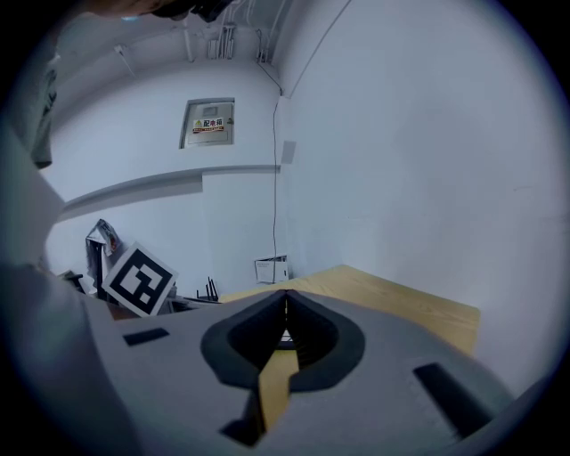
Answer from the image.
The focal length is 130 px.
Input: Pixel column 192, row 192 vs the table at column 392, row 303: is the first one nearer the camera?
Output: No
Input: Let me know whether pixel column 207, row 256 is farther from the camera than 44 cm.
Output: Yes
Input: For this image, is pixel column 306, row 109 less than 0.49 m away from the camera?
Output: No
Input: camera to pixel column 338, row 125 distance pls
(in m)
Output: Roughly 0.542 m
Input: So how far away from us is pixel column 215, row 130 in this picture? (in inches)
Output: Roughly 37.3 in
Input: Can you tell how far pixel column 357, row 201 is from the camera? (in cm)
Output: Roughly 53.2 cm
